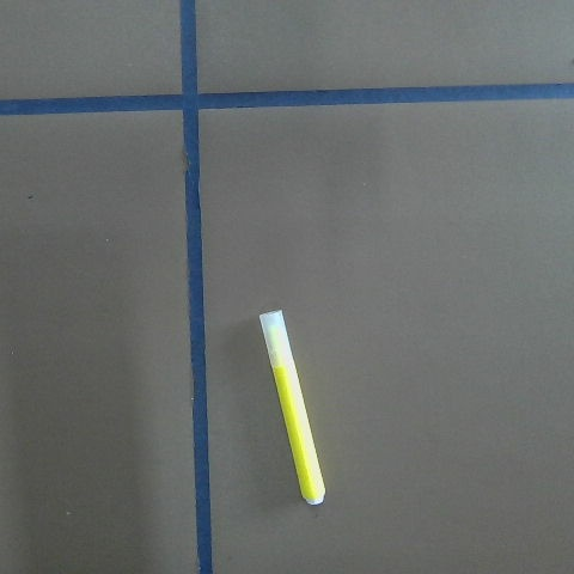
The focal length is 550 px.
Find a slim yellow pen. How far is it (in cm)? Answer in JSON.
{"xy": [292, 408], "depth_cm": 36.7}
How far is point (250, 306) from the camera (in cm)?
37.5
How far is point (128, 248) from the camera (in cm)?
37.3
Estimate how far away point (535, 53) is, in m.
0.369
